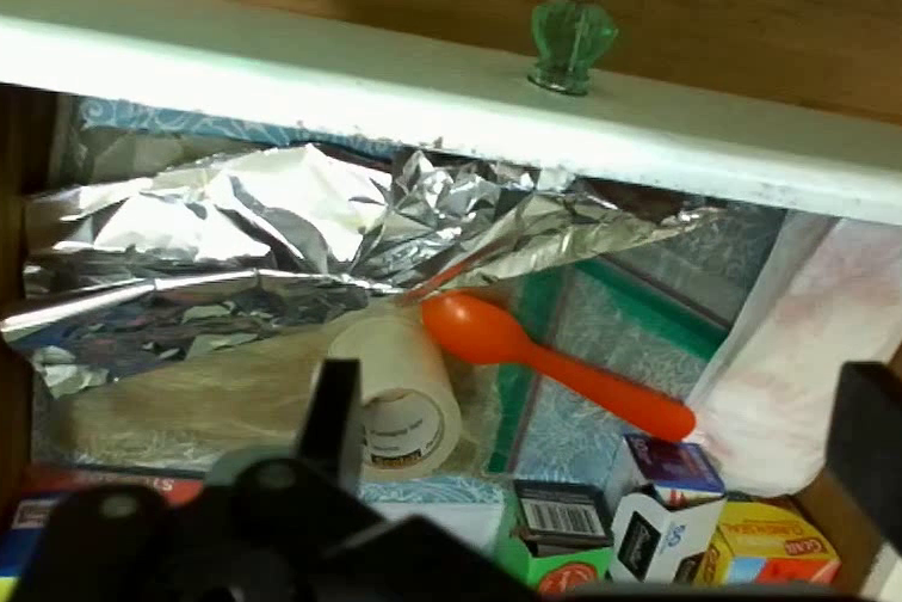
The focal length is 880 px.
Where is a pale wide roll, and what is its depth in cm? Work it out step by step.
Position in the image: (403, 378)
Edges: (375, 317), (420, 474)
Size in pixels = sqrt((420 - 375)^2 + (474 - 317)^2) = 163 px
True size ≈ 7.3 cm
Depth = focal length * true size / size in pixels = 880 * 7.3 / 163 = 39.4 cm
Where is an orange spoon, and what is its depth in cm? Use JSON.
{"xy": [473, 327], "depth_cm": 40.2}
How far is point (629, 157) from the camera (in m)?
0.29
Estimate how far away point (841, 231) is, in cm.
35.2
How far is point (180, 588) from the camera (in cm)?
10.9
